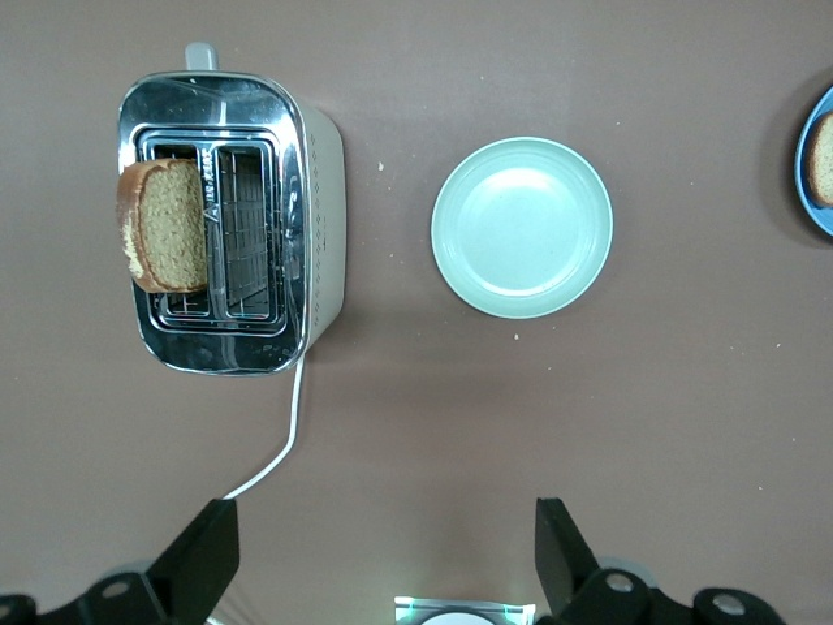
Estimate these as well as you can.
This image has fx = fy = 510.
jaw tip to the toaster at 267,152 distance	31.8 cm
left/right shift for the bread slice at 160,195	18.8 cm to the left
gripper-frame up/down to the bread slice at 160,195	13.6 cm up
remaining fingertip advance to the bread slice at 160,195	22.9 cm
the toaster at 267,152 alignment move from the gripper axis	11.0 cm to the left and 17.1 cm up
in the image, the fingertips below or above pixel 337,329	below
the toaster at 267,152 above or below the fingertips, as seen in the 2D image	above
